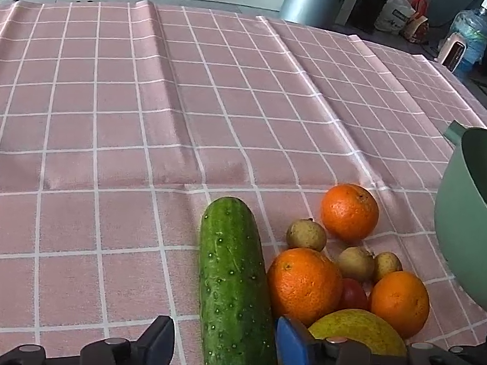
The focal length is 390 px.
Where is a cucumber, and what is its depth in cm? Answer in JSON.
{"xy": [236, 310], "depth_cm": 19.2}
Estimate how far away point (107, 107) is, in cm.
31.3
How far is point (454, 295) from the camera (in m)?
0.285
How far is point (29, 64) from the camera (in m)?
0.327
